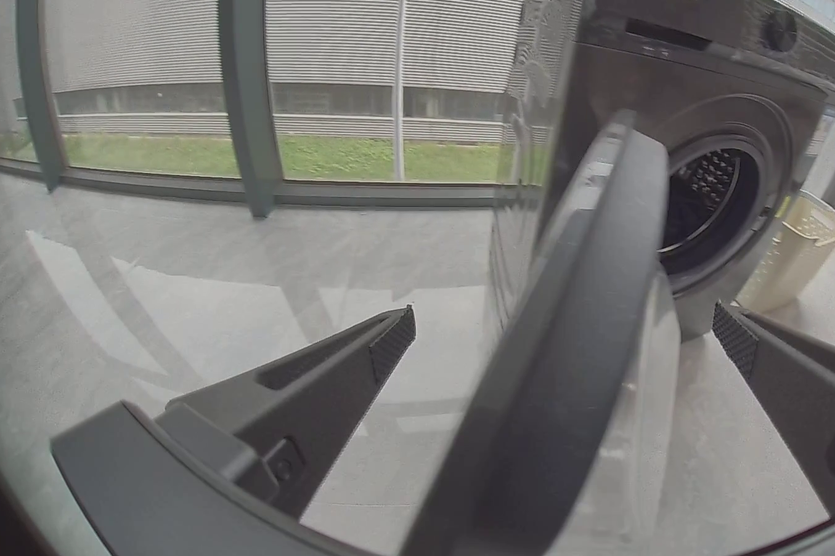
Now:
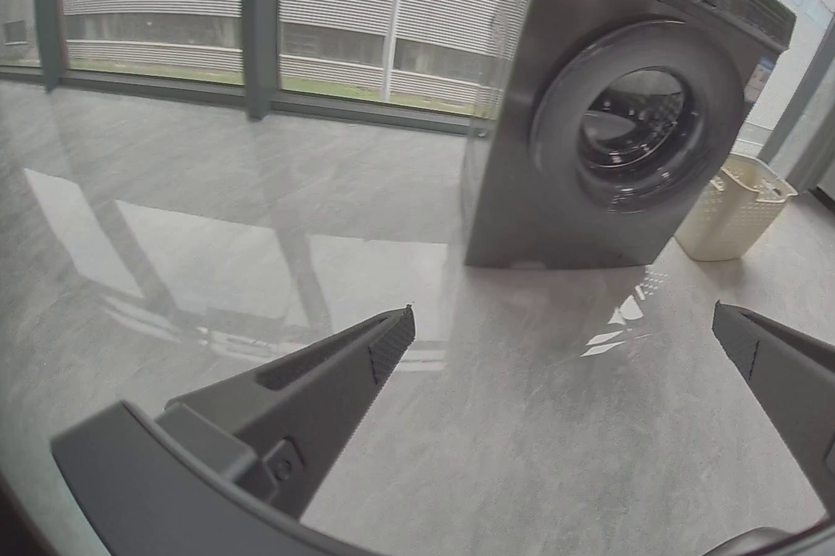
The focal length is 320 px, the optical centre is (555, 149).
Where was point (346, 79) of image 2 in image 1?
[351, 161]
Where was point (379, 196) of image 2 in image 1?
[405, 299]
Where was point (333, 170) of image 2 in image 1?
[350, 272]
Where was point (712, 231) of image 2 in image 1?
[769, 283]
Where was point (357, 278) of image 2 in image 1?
[395, 406]
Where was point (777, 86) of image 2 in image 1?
hidden
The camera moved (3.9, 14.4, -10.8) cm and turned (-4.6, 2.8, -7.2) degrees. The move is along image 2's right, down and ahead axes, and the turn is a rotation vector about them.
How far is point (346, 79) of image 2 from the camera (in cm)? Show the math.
In image 1: (351, 161)
Lens distortion: too large to triangulate
Depth: about 111.5 cm
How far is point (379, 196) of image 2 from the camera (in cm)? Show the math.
In image 1: (405, 299)
Lens distortion: too large to triangulate
Depth: about 86.9 cm
